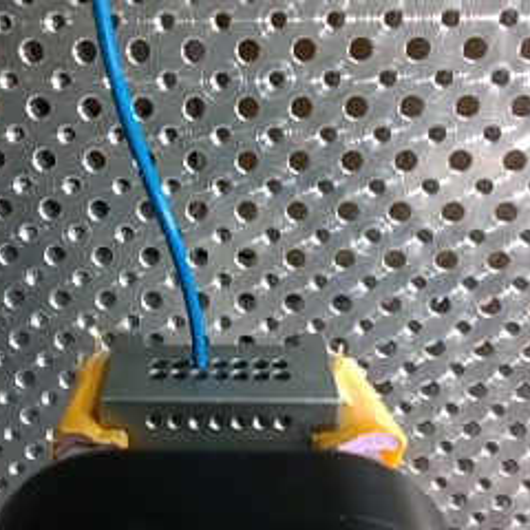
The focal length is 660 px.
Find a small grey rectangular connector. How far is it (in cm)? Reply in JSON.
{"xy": [257, 403], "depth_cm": 11.4}
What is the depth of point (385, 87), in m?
0.25
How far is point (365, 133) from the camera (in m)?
0.25
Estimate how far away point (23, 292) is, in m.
0.29
